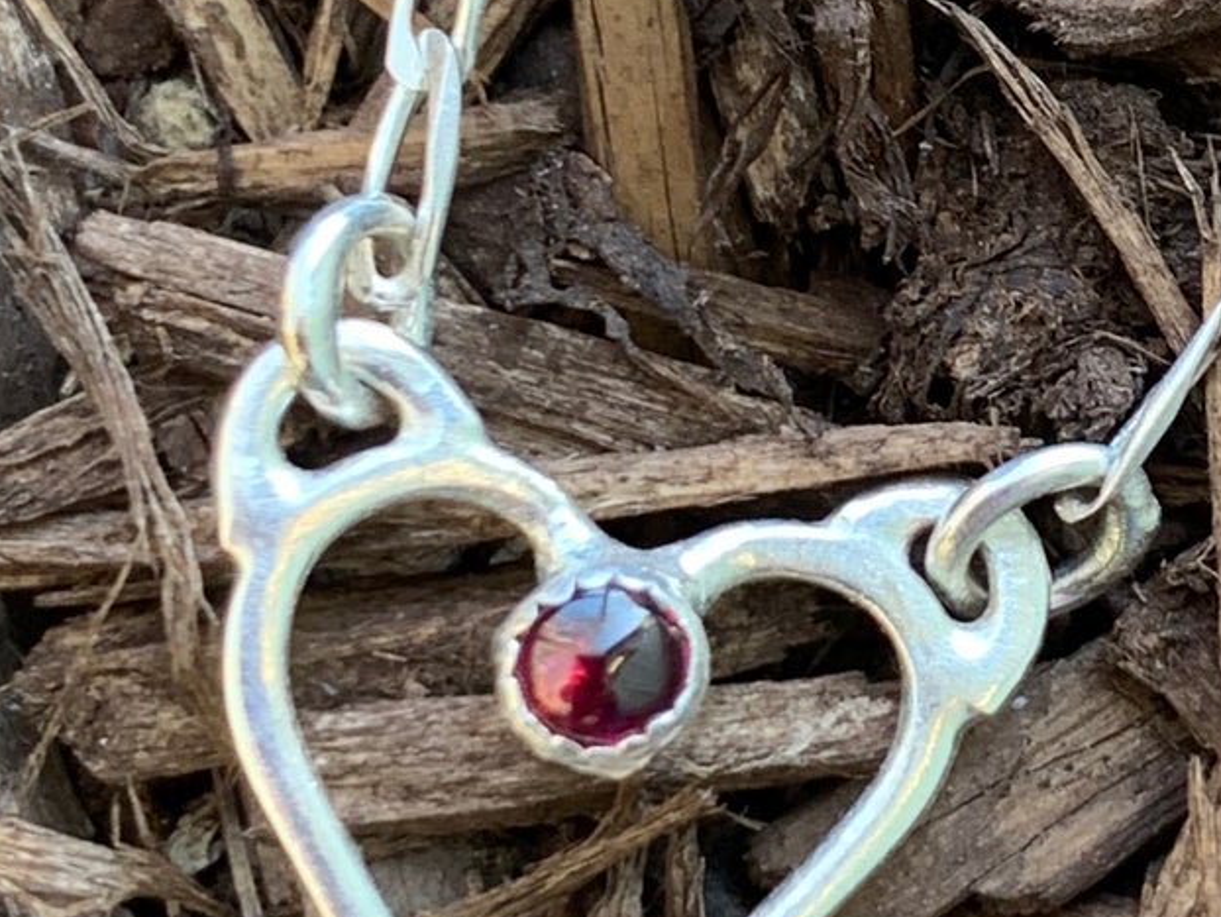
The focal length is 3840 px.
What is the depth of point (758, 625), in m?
0.101
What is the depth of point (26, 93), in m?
0.102
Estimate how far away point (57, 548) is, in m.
0.098
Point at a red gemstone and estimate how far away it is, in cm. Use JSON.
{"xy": [603, 666], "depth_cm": 9.3}
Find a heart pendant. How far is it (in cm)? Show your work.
Location: (585, 703)
Edges: (236, 609), (935, 788)
Span in pixels = √((935 − 236)² + (788 − 609)²) = 722 px
Actual span ≈ 1.8 cm
Depth = focal length × actual span ÷ span in pixels = 3840 × 1.8 ÷ 722 = 9.6 cm
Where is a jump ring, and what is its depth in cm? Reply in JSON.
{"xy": [330, 297], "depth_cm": 9.4}
